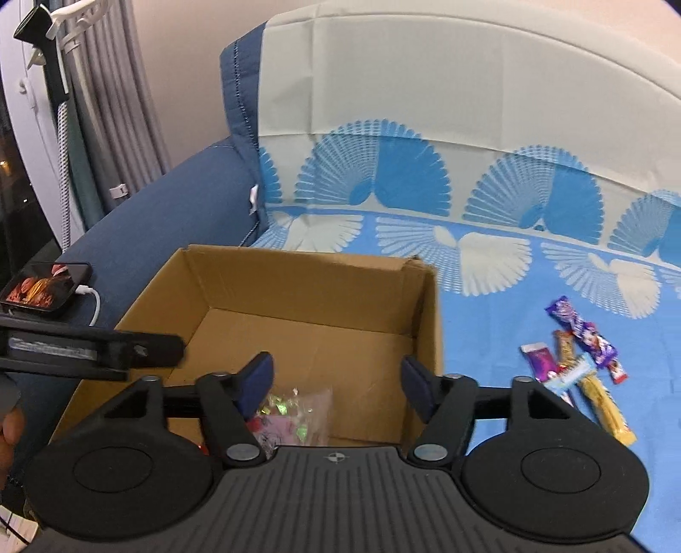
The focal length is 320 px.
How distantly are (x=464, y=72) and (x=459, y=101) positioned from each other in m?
0.049

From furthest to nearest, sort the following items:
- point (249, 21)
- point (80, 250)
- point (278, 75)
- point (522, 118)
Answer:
point (249, 21), point (278, 75), point (522, 118), point (80, 250)

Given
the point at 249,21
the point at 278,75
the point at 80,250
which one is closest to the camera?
the point at 80,250

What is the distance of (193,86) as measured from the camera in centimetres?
67.0

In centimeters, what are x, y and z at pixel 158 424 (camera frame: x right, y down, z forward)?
(-4.2, 3.3, 6.1)

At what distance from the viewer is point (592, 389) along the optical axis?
264 mm

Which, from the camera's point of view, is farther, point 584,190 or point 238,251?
point 584,190

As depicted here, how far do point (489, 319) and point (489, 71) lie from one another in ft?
1.222

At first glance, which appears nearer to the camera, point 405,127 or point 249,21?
point 405,127

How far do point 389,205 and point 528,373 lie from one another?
1.150ft

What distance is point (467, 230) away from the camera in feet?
1.662

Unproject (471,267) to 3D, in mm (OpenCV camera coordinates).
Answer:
(204, -26, 457)

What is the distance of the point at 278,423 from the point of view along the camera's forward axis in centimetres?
26.1

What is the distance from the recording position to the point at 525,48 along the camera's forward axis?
0.323m

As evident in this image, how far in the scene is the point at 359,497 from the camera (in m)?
0.045

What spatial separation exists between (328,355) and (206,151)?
18.19 inches

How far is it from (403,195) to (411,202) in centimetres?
1.7

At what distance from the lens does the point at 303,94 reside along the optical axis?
45.9 centimetres

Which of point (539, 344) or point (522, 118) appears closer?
point (539, 344)

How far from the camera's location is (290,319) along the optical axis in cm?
37.7

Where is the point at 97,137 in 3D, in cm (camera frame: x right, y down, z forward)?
(-55.9, -34.1, 52.2)

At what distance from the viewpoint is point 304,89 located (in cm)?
45.4

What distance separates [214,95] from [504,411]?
886 mm
